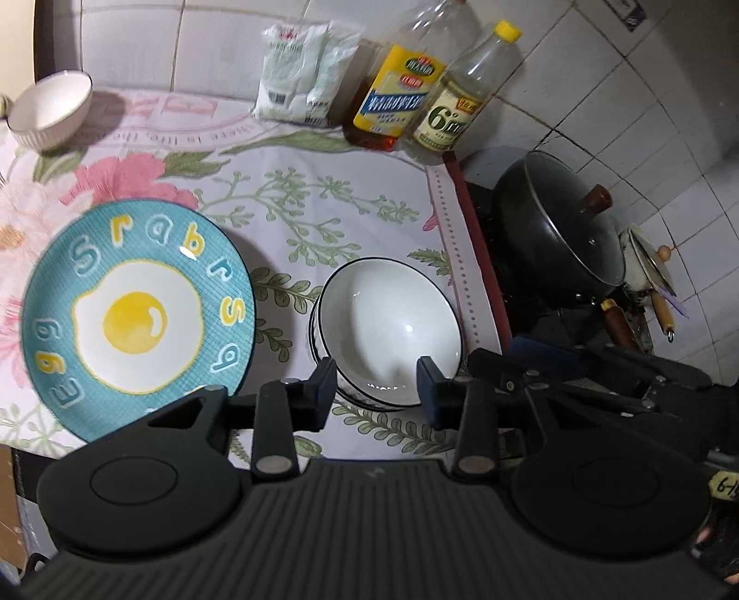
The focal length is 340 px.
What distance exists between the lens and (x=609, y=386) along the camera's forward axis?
0.543 ft

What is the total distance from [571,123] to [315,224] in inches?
19.63

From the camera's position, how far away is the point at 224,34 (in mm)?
314

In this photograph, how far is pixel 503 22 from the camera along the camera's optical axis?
310 mm

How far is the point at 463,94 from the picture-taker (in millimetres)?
390

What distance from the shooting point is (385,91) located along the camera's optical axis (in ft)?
1.228

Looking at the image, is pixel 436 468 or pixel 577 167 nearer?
pixel 436 468

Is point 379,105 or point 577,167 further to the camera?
point 577,167

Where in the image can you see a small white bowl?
(49,109)

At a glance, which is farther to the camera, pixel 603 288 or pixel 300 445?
pixel 603 288

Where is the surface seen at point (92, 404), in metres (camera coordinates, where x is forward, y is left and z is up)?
(0.177, 0.204, -0.087)

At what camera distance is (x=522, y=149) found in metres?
0.562

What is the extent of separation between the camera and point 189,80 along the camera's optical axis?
360 millimetres

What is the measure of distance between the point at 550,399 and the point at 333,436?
22.8cm

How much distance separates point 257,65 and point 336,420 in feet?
1.417

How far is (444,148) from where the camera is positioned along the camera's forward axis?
477 millimetres

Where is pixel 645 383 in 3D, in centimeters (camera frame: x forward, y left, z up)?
(14.0, -15.1, -5.5)

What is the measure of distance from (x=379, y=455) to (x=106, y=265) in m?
0.290
